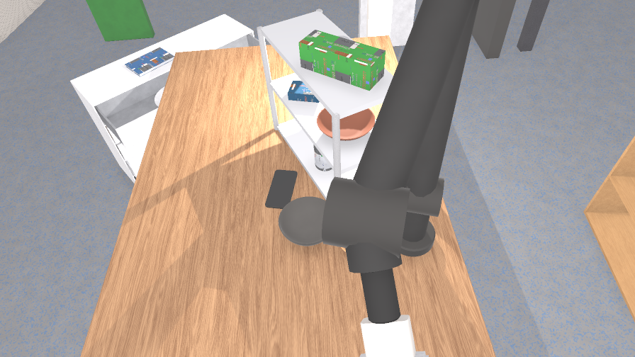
Query: What's the camera depth reading for the box located at (300, 93)? Answer in a sentence.
Result: That's 1.27 m.
Query: Please tell me the depth of the spot at pixel (438, 175) as seen from the camera. Answer in a sentence.
Result: Its depth is about 0.96 m.
Query: Distance between the box located at (300, 93) and the phone located at (281, 188) please
Tell me briefly.
Result: About 0.30 m, straight-line.
Query: How far does the camera sit from the spot at pixel (192, 215)? Answer in a sentence.
Result: The depth is 1.27 m.
